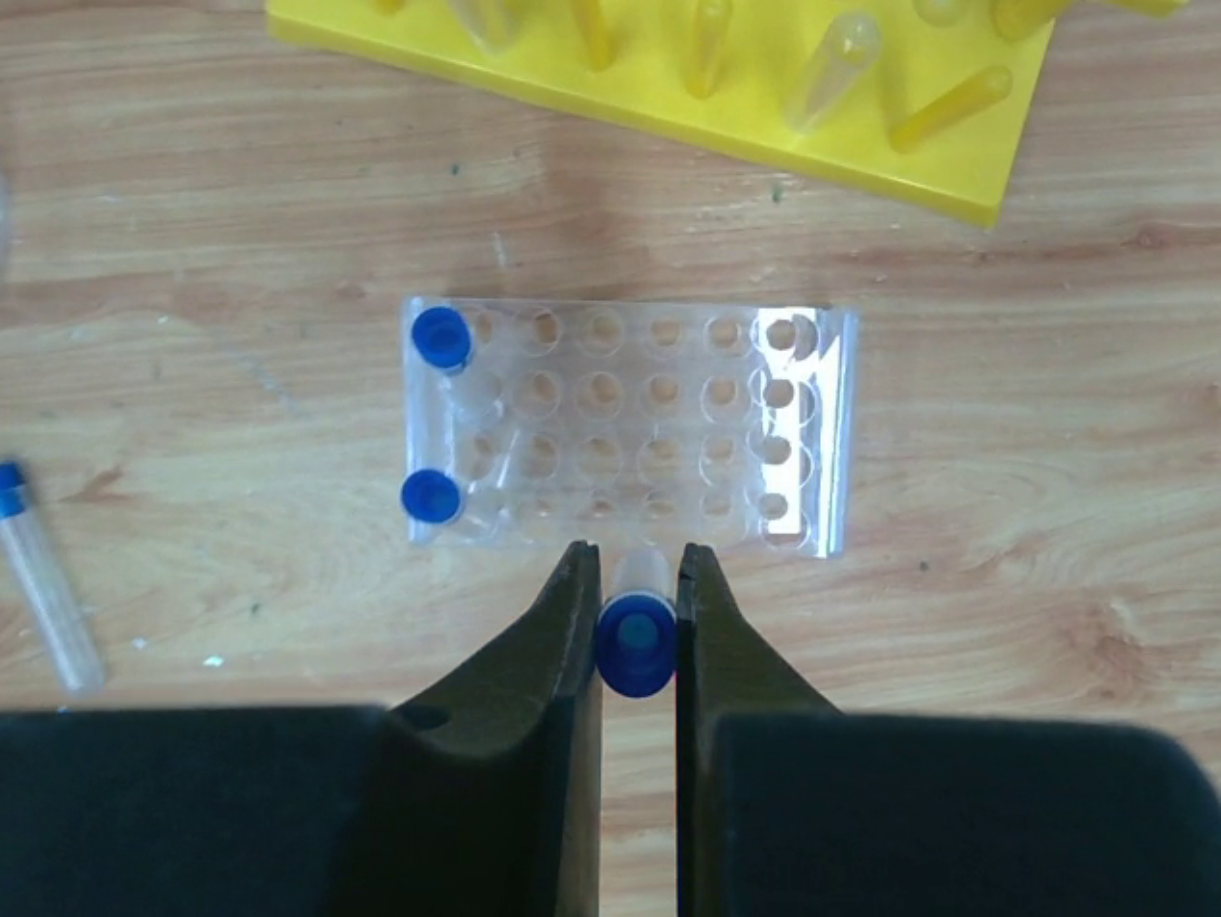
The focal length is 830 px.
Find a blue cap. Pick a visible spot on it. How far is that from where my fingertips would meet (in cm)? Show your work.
Where the fingertips would meet: at (648, 567), depth ≈ 14.9 cm
Blue cap: at (636, 646), depth ≈ 11.6 cm
Forward = object depth - fingertip depth = 11.6 - 14.9 = -3.3 cm
Right of the fingertips ≈ 0.0 cm
Down from the fingertips ≈ 0.7 cm
Total distance = sqrt(forward^2 + right^2 + down^2) = sqrt((-3.3)^2 + 0.0^2 + 0.7^2) = 3.4 cm
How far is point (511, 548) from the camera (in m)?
0.286
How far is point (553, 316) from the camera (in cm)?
27.1
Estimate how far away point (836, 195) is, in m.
0.267
